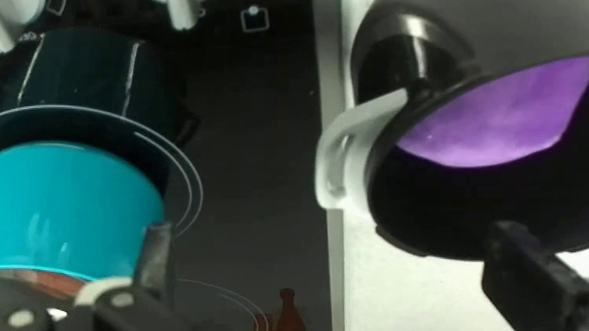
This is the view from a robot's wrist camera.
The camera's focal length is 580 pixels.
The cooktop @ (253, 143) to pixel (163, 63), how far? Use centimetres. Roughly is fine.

7 cm.

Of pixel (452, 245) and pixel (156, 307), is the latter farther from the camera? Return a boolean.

False

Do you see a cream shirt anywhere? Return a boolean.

False

